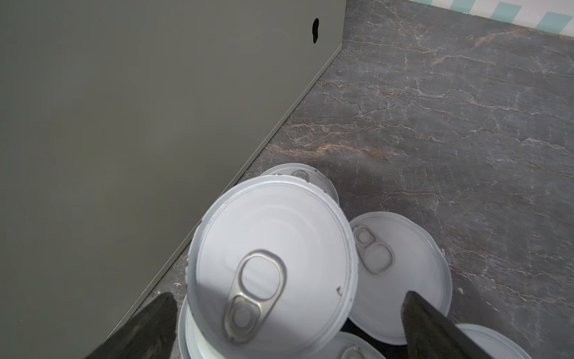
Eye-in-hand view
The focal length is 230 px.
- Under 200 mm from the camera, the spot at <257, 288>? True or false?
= true
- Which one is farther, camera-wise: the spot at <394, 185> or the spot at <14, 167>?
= spot at <394, 185>
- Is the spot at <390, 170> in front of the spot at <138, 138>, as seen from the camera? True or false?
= false
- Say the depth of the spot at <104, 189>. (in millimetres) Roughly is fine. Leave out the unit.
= 143
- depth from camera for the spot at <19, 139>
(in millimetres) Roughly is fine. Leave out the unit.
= 102
